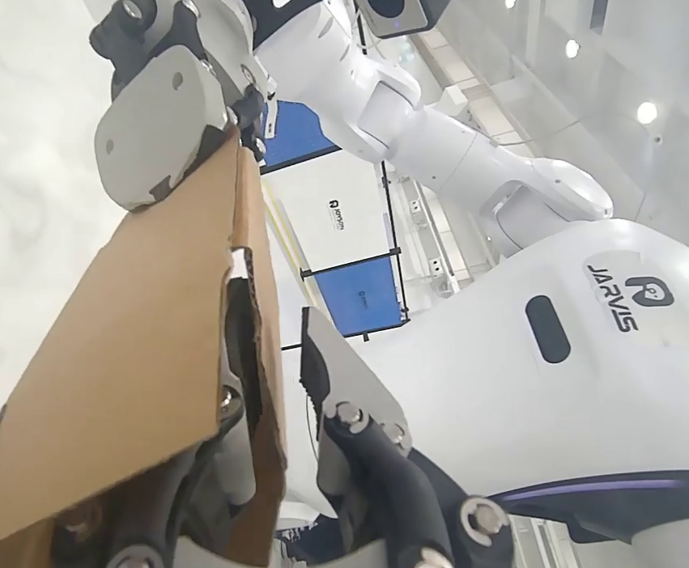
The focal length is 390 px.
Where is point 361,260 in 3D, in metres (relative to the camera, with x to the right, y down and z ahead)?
(0.179, -0.258, 4.406)

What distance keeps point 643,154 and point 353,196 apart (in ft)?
11.309

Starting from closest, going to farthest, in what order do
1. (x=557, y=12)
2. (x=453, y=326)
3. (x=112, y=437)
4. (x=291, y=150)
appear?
(x=112, y=437) < (x=453, y=326) < (x=291, y=150) < (x=557, y=12)

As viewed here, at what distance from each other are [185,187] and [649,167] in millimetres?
6000

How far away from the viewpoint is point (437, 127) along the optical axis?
17.71 inches

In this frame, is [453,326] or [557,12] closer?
[453,326]

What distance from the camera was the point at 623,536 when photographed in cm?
33.6

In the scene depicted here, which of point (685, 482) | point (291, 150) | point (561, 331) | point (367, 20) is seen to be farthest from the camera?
point (291, 150)

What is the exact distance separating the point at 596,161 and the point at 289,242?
4073 millimetres

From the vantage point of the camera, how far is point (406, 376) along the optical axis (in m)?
0.428

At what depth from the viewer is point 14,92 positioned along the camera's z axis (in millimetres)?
344

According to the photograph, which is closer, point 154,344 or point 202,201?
point 154,344

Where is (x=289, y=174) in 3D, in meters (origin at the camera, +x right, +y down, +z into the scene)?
(-0.538, -1.065, 3.834)

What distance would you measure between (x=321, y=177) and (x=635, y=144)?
3746 mm

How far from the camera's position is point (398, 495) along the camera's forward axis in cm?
7.1

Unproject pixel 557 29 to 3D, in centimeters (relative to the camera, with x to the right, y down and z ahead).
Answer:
(274.6, -329.0, 551.9)

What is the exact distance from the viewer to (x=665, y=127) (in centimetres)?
452.4

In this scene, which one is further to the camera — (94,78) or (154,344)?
(94,78)

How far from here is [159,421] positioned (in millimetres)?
61

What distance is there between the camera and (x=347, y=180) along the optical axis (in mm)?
3984

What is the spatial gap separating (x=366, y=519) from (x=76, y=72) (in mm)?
605

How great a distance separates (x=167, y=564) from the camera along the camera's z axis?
0.171 feet

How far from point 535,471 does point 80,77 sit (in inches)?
26.31
